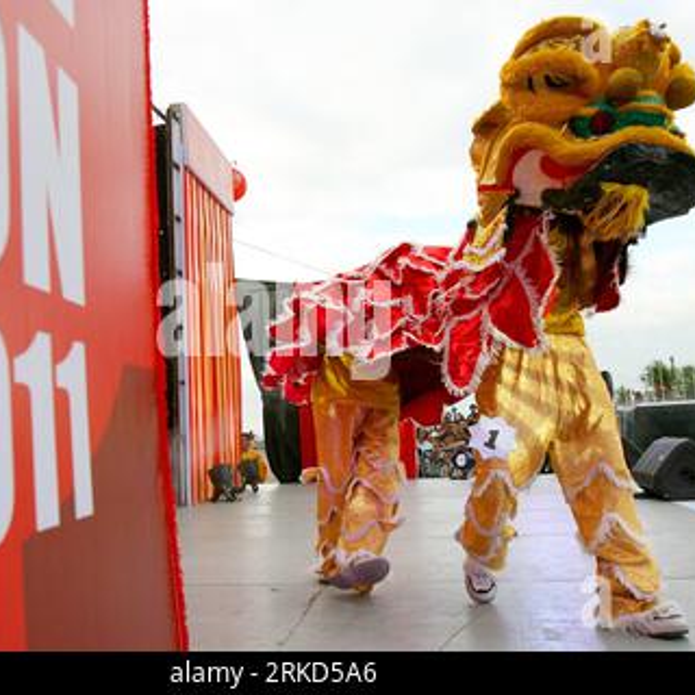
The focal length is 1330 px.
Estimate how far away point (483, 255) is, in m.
4.67
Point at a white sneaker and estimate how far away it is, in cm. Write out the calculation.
Location: (656, 622)
Edges: (613, 624), (687, 622)
Apparent size = √((687 - 613)² + (624 - 622)²) = 74 px
True size ≈ 23.6 cm
Depth = focal length · true size / apparent size = 1330 · 23.6 / 74 = 424.2 cm
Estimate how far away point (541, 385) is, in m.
4.58
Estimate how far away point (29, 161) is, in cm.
291.7
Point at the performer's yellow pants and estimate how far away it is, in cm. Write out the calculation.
Location: (578, 461)
Edges: (517, 350), (617, 615)
Apparent size = √((617 - 517)² + (615 - 350)²) = 283 px
True size ≈ 97.2 cm
Depth = focal length · true size / apparent size = 1330 · 97.2 / 283 = 456.8 cm
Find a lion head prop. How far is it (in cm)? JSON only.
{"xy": [591, 129], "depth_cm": 431.3}
